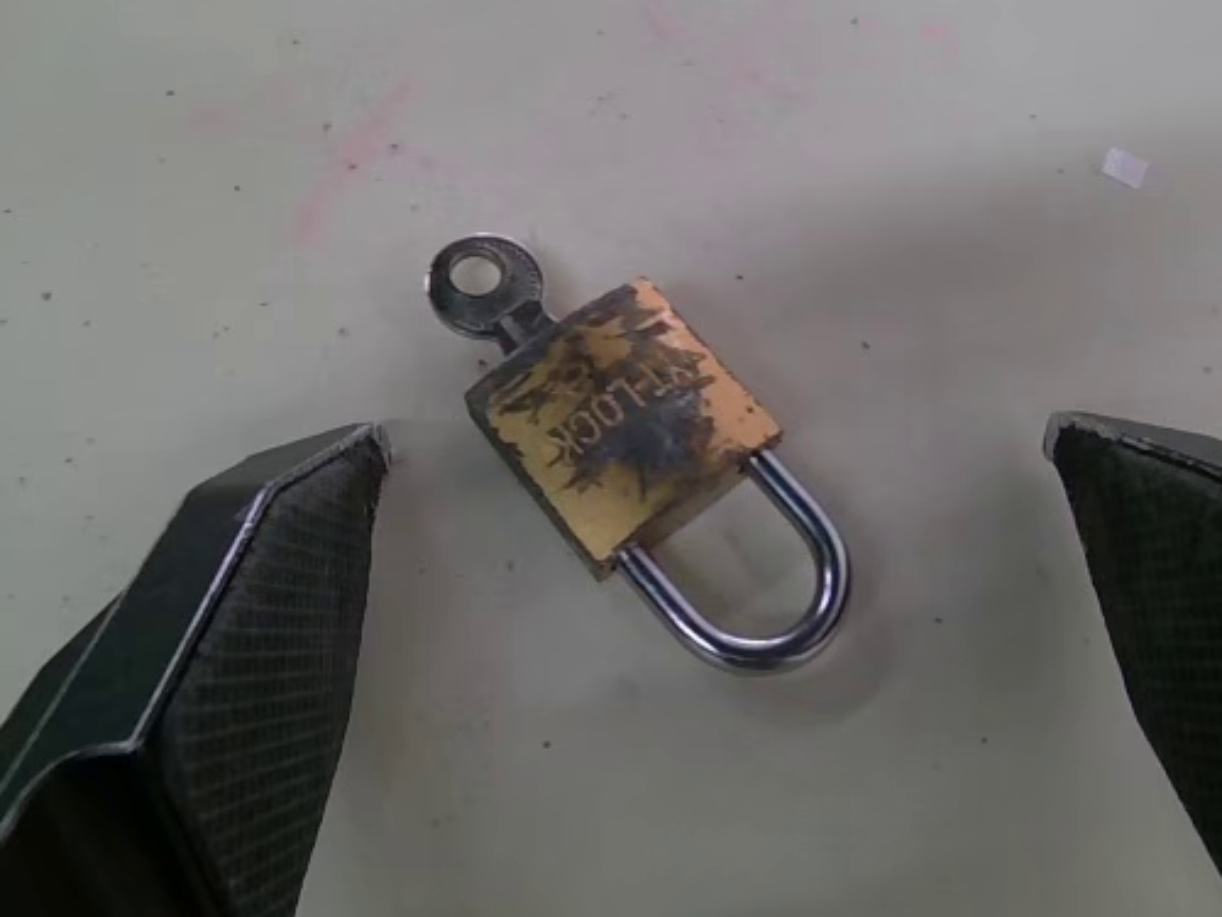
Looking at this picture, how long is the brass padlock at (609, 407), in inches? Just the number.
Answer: 2.4
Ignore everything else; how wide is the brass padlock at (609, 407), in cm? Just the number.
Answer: 2.4
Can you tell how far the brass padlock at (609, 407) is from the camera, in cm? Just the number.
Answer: 9.9
